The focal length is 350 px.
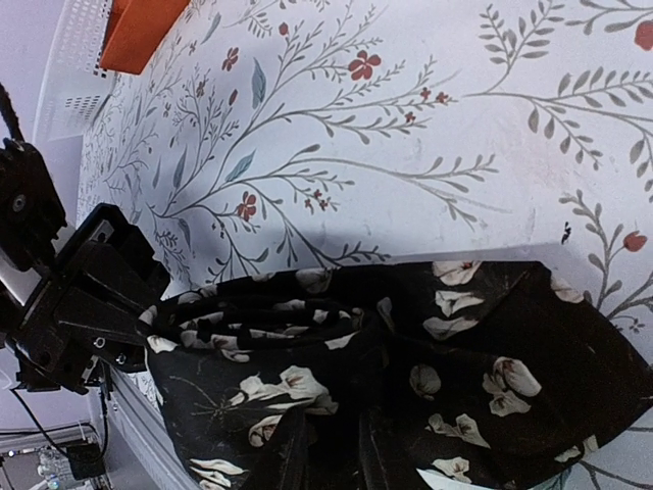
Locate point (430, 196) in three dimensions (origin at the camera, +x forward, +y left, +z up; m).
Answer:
(0.108, -0.033, 0.015)

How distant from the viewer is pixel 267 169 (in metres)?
0.160

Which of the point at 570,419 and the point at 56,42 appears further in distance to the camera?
the point at 56,42

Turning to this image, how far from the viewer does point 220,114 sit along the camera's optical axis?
19.0cm

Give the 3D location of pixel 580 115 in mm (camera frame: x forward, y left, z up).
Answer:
(75, -70, 35)

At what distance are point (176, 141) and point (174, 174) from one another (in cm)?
2.5

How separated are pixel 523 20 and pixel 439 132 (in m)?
0.048

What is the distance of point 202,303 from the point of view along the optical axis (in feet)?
0.378

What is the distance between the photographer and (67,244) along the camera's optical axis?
0.502 ft

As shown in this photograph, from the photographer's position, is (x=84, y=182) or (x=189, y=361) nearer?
(x=189, y=361)

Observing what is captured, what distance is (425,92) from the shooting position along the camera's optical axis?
10.7cm

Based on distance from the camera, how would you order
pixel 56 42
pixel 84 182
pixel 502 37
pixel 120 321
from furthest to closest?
pixel 84 182
pixel 56 42
pixel 120 321
pixel 502 37

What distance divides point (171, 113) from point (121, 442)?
18.20 inches

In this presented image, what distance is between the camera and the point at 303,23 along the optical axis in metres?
0.145

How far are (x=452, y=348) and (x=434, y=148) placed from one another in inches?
2.46

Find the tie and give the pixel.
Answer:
[459, 379]

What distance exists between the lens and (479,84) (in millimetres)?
95

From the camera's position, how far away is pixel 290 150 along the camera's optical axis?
150 millimetres
